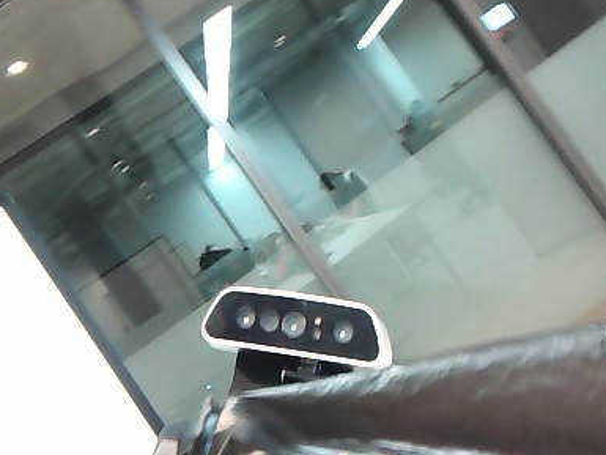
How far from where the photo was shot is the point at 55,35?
10.256ft

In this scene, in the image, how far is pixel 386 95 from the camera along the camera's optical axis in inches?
140.62

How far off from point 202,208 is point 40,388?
105.12 inches

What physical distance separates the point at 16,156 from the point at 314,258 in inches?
68.41

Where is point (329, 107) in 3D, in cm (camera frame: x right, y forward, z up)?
(13.5, 359.1, 60.5)

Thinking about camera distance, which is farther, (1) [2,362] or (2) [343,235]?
(2) [343,235]

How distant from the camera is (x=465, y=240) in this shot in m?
2.890

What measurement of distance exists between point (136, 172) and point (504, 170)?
1.816 m

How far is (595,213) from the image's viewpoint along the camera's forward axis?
2.919m

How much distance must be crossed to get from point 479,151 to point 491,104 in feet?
0.654

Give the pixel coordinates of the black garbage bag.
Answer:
[526,444]

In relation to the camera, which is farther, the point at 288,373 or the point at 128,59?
the point at 128,59

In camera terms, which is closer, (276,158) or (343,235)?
(343,235)

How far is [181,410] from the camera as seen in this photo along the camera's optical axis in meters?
2.739

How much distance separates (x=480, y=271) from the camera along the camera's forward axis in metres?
2.895

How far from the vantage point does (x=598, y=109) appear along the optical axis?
9.485 feet

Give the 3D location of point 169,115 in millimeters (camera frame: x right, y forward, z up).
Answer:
(-684, 3615, 571)

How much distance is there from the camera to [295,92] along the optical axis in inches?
141.48
